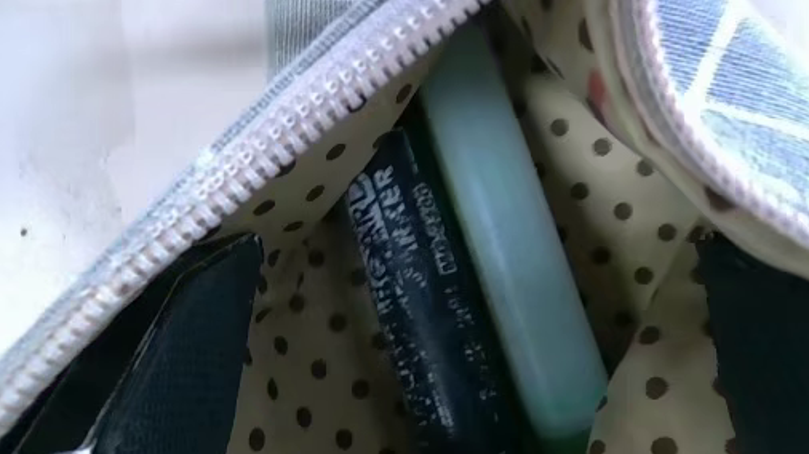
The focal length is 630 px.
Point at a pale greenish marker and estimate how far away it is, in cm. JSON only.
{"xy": [486, 167], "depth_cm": 11.6}
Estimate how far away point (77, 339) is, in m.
0.061
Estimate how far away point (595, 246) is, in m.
0.115
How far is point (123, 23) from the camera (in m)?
0.138
